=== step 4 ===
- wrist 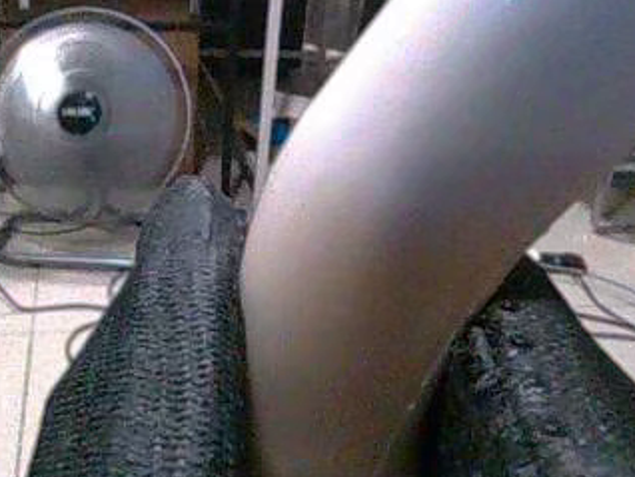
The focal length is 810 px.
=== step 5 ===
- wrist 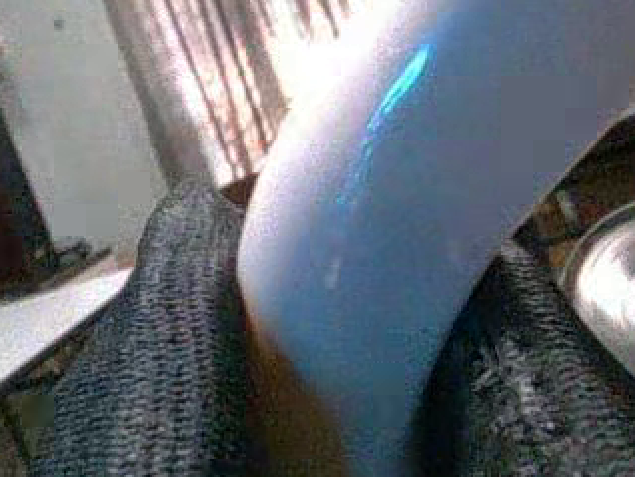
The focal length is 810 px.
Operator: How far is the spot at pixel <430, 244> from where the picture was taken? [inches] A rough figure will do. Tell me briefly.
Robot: Around 3 in.
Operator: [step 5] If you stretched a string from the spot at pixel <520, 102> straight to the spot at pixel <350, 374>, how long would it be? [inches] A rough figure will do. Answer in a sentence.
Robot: It's about 1 in.
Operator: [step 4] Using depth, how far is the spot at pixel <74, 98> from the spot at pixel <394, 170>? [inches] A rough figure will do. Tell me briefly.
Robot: Approximately 58 in.
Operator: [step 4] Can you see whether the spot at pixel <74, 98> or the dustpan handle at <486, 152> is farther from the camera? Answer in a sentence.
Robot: The spot at pixel <74, 98> is the more distant one.
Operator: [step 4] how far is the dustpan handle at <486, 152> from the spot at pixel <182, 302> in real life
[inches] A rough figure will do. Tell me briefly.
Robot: Approximately 1 in.
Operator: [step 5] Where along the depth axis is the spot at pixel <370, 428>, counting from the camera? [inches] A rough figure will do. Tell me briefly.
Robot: 3 in or so.
